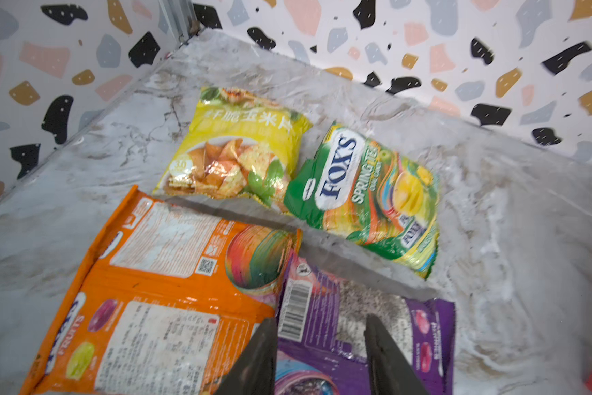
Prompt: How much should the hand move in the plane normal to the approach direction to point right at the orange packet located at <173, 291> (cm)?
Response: The gripper should go 10.1 cm to the left and 3.5 cm down.

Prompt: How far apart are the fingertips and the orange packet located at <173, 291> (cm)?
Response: The gap is 11.8 cm.

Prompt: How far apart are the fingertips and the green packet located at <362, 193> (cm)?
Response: The gap is 13.6 cm.

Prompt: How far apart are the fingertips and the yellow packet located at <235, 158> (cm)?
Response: The gap is 15.9 cm.

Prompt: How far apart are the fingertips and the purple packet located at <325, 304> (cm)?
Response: The gap is 6.4 cm.

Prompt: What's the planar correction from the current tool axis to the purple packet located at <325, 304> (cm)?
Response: To line the gripper up with the purple packet located at <325, 304> in its own frame, it should move 0.2 cm to the right and 4.3 cm down.

